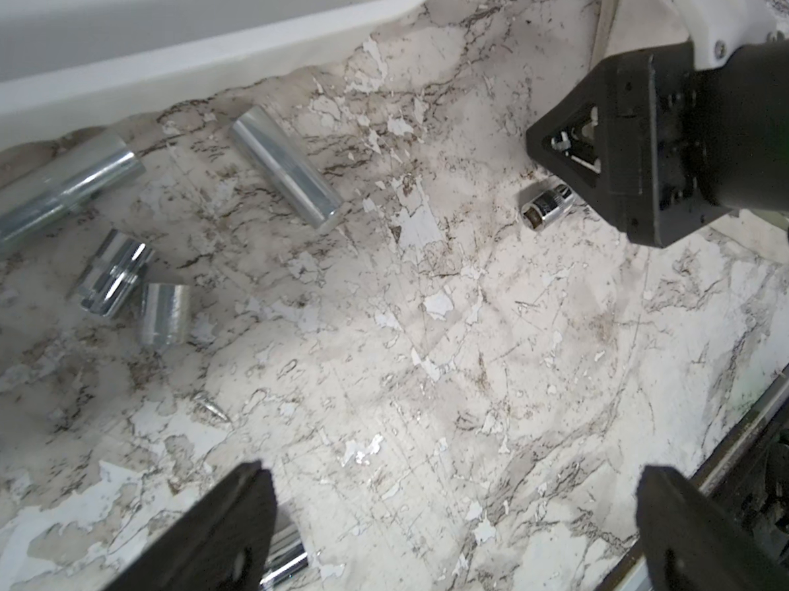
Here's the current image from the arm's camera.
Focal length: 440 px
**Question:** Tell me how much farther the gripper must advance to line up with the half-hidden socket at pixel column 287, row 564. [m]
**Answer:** 0.031 meters.

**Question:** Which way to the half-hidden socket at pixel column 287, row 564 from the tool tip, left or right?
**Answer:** Left.

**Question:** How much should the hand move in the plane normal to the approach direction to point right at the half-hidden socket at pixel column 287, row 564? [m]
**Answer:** 0.060 meters left, 0.085 meters down.

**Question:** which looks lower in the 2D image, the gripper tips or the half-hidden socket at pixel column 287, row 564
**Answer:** The half-hidden socket at pixel column 287, row 564.

